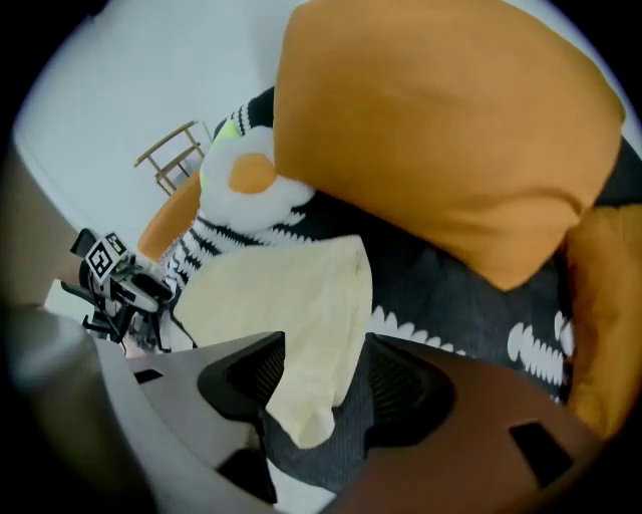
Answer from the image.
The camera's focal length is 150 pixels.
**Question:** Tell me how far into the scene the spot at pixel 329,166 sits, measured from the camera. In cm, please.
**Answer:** It's 21.2 cm away.

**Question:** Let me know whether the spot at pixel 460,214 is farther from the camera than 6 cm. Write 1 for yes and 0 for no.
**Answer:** 1

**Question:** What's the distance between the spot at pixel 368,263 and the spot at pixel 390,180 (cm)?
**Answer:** Somewhere around 11.9 cm.

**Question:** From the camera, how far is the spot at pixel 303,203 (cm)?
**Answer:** 34.6 cm, roughly.

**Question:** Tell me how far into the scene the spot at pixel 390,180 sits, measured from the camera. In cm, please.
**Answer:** About 16.1 cm.

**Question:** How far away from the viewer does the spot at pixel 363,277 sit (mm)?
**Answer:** Roughly 215 mm from the viewpoint.

